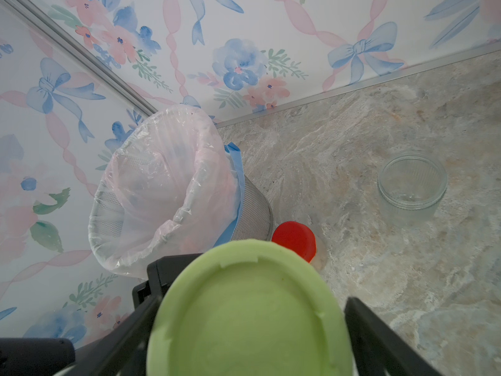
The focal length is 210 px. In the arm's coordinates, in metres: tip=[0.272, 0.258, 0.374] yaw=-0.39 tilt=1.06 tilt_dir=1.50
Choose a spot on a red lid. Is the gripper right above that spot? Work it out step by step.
Red lid: at (293, 235)
Spot straight below the gripper: (257, 308)
Gap right in the image ≈ -0.060 m (measured parallel to the ground, though from here the point appears right of the landing spot)
Gap up in the image ≈ 0.105 m
Image right, in the arm's axes = (cos(yaw), sin(yaw)) = (cos(-0.39), sin(-0.39)) = (0.925, -0.380)
Image up, in the arm's axes = (-sin(yaw), cos(yaw)) = (0.380, 0.925)
Move = gap right × image right + gap up × image up = -0.060 × (0.925, -0.380) + 0.105 × (0.380, 0.925) = (-0.016, 0.120) m
Target = tip + move = (0.272, 0.258) + (-0.016, 0.120) = (0.256, 0.378) m
Distance to move = √((-0.016)² + 0.120²) = 0.121 m
Lined up (within 0.02 m)? 0.121 ≥ 0.02, so no
